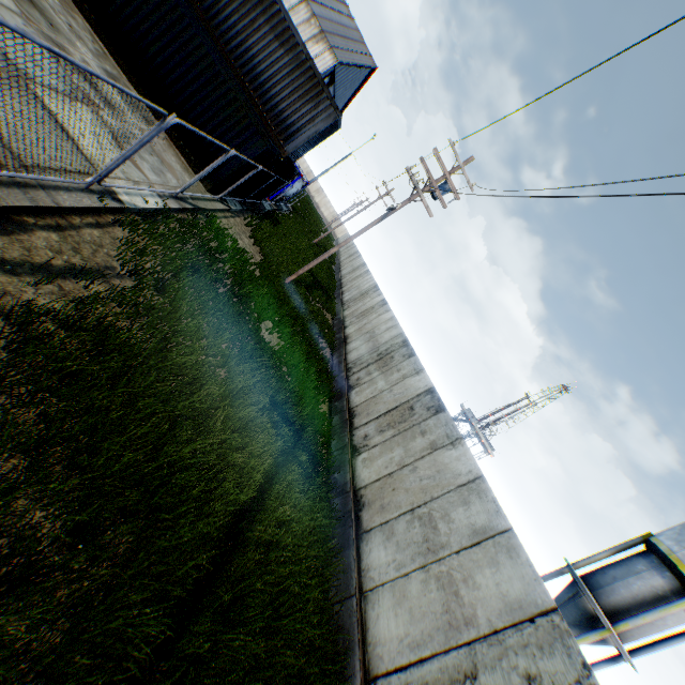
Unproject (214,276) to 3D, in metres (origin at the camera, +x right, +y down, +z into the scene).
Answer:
(-3.41, -1.76, 9.13)

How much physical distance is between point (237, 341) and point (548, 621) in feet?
25.2

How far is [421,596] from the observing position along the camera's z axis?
5574 millimetres

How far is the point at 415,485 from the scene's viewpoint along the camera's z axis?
7.52 meters

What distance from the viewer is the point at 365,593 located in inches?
242

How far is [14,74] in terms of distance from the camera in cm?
635

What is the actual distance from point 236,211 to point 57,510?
14.9m

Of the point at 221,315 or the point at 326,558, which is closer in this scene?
the point at 326,558

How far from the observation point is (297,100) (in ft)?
46.4

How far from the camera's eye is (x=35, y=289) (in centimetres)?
462

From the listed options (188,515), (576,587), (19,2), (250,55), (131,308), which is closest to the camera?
(188,515)

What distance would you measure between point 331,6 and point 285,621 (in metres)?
51.7

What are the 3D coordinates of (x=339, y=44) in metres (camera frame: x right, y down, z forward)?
(-0.28, -31.25, 35.91)

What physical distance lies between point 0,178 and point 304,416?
7.56 m

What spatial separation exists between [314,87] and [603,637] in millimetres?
29793

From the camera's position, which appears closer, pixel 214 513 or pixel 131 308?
pixel 214 513

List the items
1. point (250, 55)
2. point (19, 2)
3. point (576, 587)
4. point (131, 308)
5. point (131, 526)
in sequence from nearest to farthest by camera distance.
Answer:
point (131, 526) → point (131, 308) → point (19, 2) → point (250, 55) → point (576, 587)

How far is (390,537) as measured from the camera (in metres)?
6.79

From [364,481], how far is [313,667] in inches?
151

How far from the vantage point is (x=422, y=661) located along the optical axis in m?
4.85

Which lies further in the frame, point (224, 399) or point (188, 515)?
point (224, 399)

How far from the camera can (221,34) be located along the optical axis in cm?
1333

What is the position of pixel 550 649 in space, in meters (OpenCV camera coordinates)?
(2.58, 3.79, 4.24)
